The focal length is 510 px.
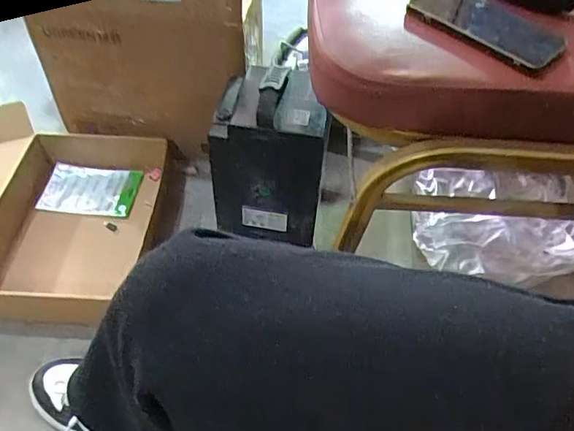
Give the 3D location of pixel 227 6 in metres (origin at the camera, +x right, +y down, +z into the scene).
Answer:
(-0.085, -0.297, 0.729)

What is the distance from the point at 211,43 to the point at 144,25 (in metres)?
0.106

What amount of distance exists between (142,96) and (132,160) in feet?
0.438

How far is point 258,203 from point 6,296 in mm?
415

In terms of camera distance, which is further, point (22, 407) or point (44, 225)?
point (44, 225)

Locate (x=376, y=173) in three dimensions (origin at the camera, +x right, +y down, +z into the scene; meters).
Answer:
(0.100, -0.047, 0.571)

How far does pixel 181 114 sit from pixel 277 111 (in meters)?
0.315

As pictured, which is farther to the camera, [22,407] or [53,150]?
[53,150]

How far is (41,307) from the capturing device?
0.783 metres

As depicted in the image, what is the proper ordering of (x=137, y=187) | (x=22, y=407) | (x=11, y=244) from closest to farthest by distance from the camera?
(x=22, y=407)
(x=11, y=244)
(x=137, y=187)

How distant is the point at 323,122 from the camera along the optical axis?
776mm

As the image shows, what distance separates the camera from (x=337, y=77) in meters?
0.514

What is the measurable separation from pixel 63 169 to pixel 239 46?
0.456 m

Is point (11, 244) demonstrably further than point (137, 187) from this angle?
No

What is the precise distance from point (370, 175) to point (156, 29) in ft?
1.486

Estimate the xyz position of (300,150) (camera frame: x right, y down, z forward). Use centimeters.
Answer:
(2.0, -9.8, 77.2)

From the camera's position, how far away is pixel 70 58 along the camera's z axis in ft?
2.847

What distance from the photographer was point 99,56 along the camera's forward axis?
857mm

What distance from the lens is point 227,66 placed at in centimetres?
84.9

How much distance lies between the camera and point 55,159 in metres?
1.002

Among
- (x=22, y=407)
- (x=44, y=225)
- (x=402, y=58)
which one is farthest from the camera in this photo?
(x=44, y=225)

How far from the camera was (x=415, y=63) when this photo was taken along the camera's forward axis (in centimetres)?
49.8

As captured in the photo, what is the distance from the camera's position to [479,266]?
0.952 metres
